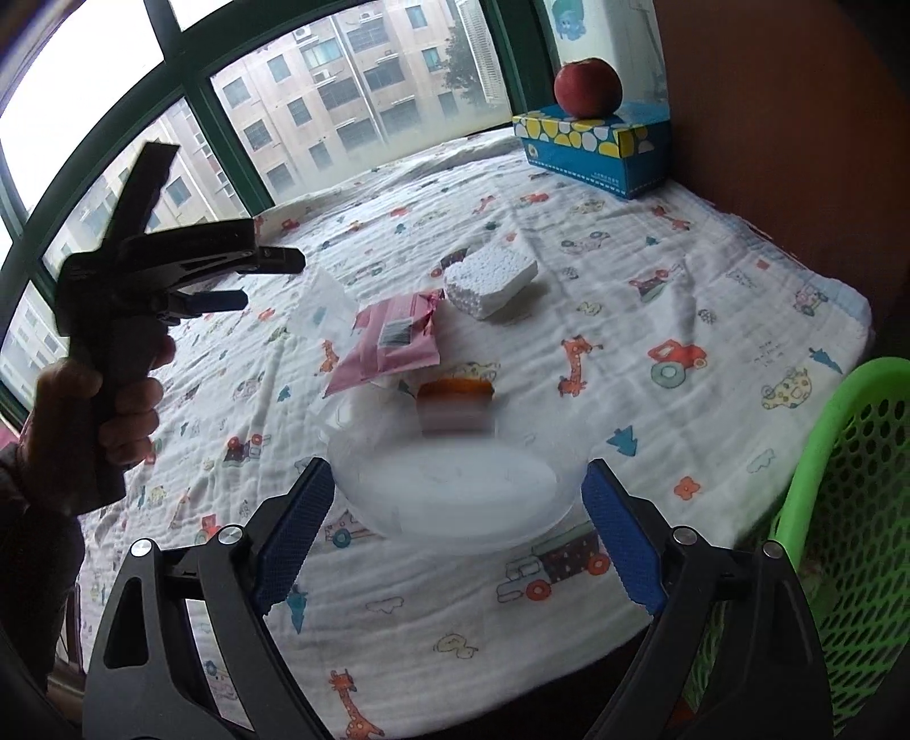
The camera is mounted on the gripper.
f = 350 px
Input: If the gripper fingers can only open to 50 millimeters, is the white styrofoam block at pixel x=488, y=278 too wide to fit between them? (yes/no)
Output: Yes.
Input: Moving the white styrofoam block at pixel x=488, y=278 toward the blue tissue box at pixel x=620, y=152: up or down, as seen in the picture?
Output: up
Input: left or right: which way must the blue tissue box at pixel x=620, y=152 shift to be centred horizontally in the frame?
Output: left
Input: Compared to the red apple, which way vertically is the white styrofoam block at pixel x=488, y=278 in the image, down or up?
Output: down
